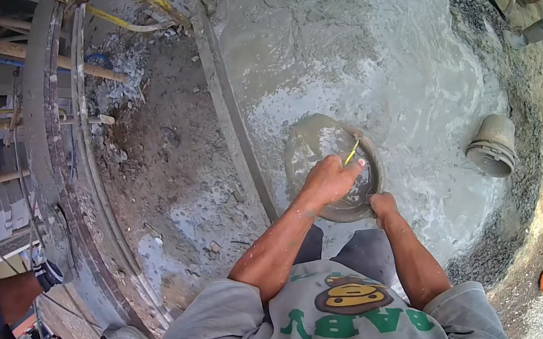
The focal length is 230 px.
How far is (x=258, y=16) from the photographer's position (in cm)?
92.6

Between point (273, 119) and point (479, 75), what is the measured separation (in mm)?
1102

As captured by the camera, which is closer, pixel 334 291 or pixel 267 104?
pixel 334 291

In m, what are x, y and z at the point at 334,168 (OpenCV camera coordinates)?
(0.096, -0.001, 0.349)

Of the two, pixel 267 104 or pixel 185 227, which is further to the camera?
pixel 185 227

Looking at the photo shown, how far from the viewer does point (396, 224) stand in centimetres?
41.9

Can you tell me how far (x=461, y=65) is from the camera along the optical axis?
0.784m

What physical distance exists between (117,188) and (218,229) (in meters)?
0.862

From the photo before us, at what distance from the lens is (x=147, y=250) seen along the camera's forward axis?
1473mm

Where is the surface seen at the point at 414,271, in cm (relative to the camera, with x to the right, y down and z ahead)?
(25.0, 19.2, 33.4)

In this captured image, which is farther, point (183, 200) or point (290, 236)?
point (183, 200)

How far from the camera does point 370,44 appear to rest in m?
0.867

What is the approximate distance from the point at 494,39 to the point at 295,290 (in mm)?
1466

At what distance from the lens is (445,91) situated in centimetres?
84.4

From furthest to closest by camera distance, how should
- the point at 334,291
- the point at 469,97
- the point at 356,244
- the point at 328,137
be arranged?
the point at 469,97 > the point at 356,244 > the point at 328,137 > the point at 334,291

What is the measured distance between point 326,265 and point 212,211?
3.132ft

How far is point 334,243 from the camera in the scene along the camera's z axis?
1040mm

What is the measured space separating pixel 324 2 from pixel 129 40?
4.173 feet

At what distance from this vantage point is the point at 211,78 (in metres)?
0.873

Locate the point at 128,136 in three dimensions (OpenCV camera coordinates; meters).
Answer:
(-0.969, -0.200, 1.334)

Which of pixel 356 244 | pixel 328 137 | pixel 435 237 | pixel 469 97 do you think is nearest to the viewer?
pixel 328 137

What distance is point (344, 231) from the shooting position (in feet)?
3.433

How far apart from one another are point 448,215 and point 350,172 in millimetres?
1010
